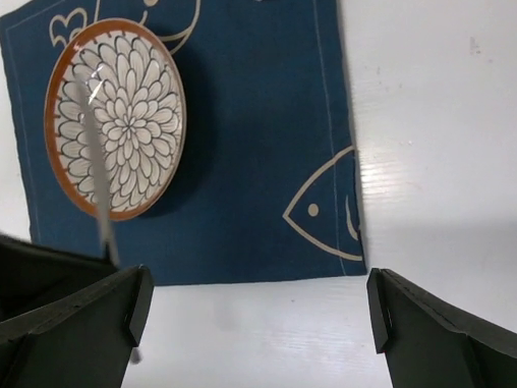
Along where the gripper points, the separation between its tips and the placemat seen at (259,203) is 18.3 centimetres.
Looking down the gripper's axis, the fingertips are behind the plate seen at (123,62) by 33.0 centimetres.
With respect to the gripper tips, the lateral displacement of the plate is 16.0 centimetres left.
